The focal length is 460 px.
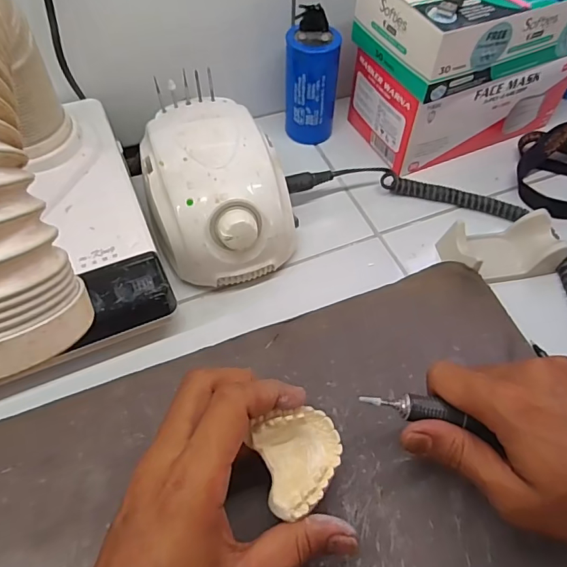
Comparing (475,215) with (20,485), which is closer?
(20,485)

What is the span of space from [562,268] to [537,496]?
0.22 m

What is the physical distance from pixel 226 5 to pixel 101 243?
0.26 m

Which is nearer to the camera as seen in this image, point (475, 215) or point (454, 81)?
point (454, 81)

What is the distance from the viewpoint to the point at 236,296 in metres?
0.37

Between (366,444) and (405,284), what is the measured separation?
13.0 cm

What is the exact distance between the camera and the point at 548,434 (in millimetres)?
226

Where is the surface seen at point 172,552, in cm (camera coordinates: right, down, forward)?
(-4.7, 11.7, 20.7)

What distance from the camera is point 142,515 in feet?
0.72

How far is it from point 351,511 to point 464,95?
1.131 feet

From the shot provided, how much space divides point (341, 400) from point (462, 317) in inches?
4.57

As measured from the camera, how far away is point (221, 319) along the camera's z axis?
36.1cm

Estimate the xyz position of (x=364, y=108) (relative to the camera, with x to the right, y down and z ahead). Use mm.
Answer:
(82, -175, 454)

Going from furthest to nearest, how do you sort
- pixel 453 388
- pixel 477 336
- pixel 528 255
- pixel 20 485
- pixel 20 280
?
pixel 528 255 → pixel 477 336 → pixel 20 485 → pixel 453 388 → pixel 20 280

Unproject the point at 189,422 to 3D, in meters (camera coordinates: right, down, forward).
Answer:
(-0.048, 0.072, 0.243)

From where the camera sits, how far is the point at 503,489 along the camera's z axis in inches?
9.33

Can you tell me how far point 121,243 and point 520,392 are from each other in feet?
0.85

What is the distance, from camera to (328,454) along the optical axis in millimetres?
265

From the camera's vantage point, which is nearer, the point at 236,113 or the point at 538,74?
the point at 236,113

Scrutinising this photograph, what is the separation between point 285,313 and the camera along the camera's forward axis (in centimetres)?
36.4

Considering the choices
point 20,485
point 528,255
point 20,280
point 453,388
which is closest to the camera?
point 20,280

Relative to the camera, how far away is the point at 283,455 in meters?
0.27

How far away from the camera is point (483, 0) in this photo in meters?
0.35
